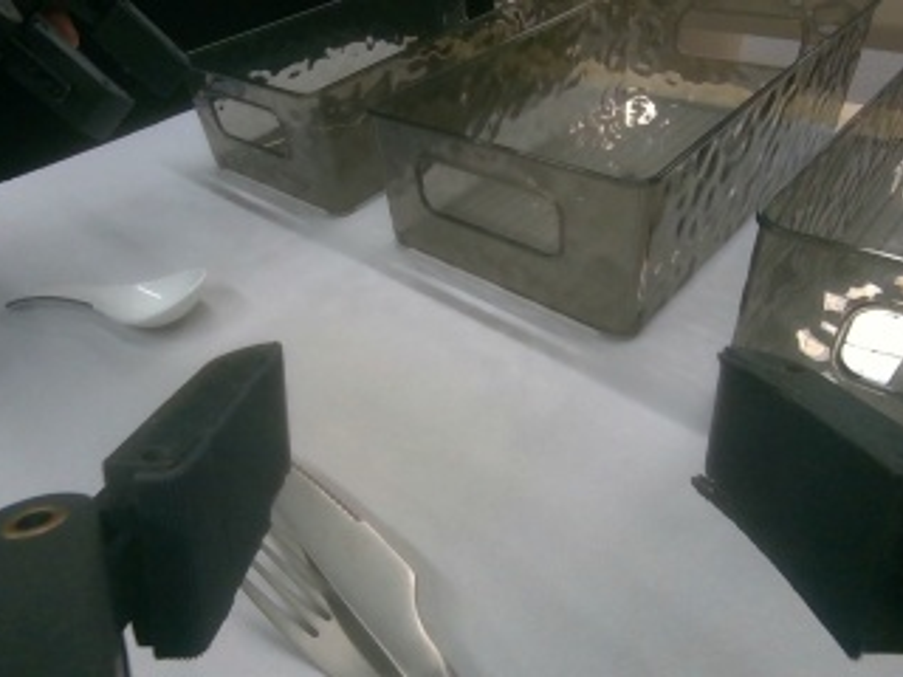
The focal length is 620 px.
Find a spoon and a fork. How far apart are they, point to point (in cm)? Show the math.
Spoon: pixel (145, 303), depth ≈ 31.5 cm
Fork: pixel (294, 599), depth ≈ 19.3 cm
Offset across the image ≈ 14.7 cm
Depth offset = 31.5 - 19.3 = 12.2 cm
Straight-line distance = √(offset across the image² + depth offset²) = √(14.7² + 12.2²) = 19.1 cm
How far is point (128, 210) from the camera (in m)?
0.41
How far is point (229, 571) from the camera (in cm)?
7.8
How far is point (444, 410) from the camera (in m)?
0.25
